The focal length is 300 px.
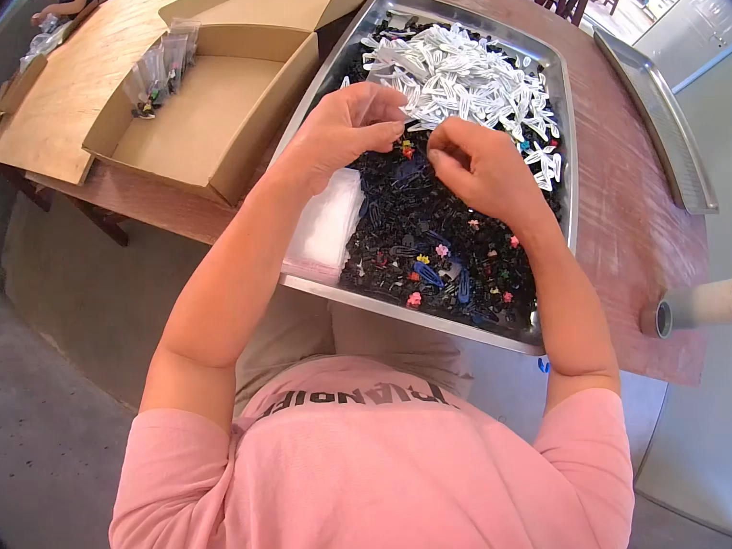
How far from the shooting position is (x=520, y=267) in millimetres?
332

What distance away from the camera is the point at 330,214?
0.336 meters

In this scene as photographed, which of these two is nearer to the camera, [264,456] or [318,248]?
[264,456]

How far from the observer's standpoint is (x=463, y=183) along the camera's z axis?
24.6cm

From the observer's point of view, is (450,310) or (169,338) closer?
(169,338)

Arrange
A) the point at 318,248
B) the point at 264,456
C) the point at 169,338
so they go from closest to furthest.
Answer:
the point at 264,456 → the point at 169,338 → the point at 318,248

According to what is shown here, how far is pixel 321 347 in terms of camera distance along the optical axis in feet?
1.677

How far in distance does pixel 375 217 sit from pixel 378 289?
0.084 m

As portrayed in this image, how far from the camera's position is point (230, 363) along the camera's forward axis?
26.7 cm

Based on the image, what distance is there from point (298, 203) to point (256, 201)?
0.039 m

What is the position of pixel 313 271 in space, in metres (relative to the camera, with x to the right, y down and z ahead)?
(-0.056, -0.003, 0.314)

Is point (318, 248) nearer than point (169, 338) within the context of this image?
No

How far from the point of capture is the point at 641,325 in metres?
0.342

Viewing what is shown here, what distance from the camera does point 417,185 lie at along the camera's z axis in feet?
1.129

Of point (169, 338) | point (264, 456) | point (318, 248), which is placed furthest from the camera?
point (318, 248)

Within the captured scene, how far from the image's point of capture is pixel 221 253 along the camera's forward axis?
23.4 centimetres

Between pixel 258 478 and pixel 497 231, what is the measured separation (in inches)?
14.00

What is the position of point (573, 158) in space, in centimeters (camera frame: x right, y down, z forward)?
(30.5, -17.4, 33.5)

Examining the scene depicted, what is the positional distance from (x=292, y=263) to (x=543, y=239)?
25.5 centimetres

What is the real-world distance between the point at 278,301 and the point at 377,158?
0.300 m

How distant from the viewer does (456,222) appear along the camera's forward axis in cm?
34.1

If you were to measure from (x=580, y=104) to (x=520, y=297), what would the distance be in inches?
17.30

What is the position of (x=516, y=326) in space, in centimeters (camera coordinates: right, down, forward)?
(19.2, 6.6, 34.0)
